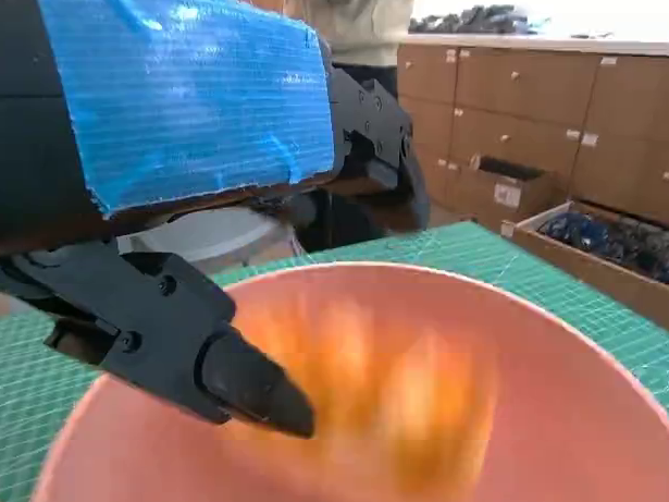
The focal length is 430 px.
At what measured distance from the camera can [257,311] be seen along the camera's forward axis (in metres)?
0.23

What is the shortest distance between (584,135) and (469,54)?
0.66m

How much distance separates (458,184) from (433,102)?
20.07 inches

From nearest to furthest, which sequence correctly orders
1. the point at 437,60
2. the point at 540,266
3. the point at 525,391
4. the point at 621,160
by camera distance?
the point at 525,391
the point at 540,266
the point at 621,160
the point at 437,60

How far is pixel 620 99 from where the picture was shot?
1427 mm

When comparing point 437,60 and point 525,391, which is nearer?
point 525,391

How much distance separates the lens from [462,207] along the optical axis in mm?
1918

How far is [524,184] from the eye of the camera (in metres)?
1.61

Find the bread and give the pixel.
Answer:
[401, 413]

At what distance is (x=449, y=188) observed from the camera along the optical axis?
6.975 feet

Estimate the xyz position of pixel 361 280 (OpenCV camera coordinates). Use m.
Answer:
(0.016, 0.017, 0.249)

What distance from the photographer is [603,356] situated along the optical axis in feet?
0.57

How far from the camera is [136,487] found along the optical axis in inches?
5.82

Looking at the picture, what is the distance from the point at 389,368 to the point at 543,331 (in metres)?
0.09

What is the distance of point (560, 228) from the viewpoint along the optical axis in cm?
151.2

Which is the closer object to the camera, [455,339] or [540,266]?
[455,339]

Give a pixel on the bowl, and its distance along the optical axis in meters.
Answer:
[554, 347], 0.195 meters

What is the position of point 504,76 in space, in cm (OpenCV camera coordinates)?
(71.4, -73.3, 178.4)

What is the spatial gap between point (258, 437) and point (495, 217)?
67.38 inches
